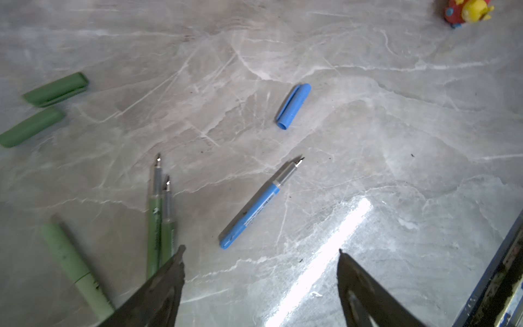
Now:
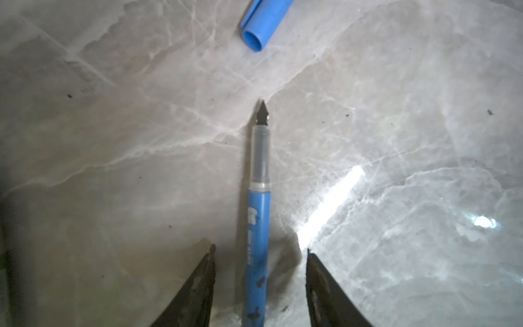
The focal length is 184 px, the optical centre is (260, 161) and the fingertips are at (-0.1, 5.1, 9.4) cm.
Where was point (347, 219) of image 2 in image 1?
[333, 212]
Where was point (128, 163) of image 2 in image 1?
[225, 182]
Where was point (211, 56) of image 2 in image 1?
[262, 132]
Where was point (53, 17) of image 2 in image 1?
[196, 119]
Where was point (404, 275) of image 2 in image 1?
[368, 246]
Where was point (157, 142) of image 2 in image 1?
[238, 172]
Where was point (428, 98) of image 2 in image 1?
[374, 148]
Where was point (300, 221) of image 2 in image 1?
[307, 213]
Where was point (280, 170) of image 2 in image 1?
[296, 186]
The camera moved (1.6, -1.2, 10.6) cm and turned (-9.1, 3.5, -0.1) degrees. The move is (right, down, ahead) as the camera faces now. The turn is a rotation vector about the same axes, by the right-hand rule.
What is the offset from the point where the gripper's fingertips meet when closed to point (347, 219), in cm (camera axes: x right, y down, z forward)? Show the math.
Same point in image 1: (333, 212)
Lens distortion: small
With the camera's turn undone = (333, 212) rotated by (9.1, -3.5, 0.1) degrees = (318, 181)
Shift in y = 181 − 219 = -38 px
Pixels from centre = 181 − 161 = 20 px
Depth = (focal length × move down − pixels from centre × move ahead) / shift = (184 × (-1.2) − 20 × 10.6) / (-38) = (-220.8 − 212) / (-38) = -432.8 / (-38) = 11.4 cm
Right of the camera ≈ 5.4 cm
Down from the camera ≈ 3.3 cm
Offset = (right, down, depth) − fingertips = (5.4, 3.3, 11.4) − (-0.1, 5.1, 9.4) = (5.5, -1.8, 2.0) cm
Between the fingers? no
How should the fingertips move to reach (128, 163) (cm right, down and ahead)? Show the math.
Same point in image 1: (225, 182)
Lens distortion: small
With the camera's turn undone = (225, 182) rotated by (9.1, -3.5, 0.1) degrees = (213, 153)
Shift in x = 213 − 128 = 85 px
Pixels from centre = 213 − 260 = -47 px
Depth = (focal length × move right − pixels from centre × move ahead) / shift = (184 × 1.6 − (-47) × 10.6) / 85 = (294.4 − (-498.2)) / 85 = 792.6 / 85 = 9.3 cm
Right of the camera = (x − centre x) × depth / focal length = (128 − 260) × 9.3 / 184 = -6.7 cm
Down from the camera = (y − centre y) × depth / focal length = (163 − 161) × 9.3 / 184 = 0.1 cm
Offset = (right, down, depth) − fingertips = (-6.7, 0.1, 9.3) − (-0.1, 5.1, 9.4) = (-6.6, -5.0, -0.1) cm
Between the fingers? no
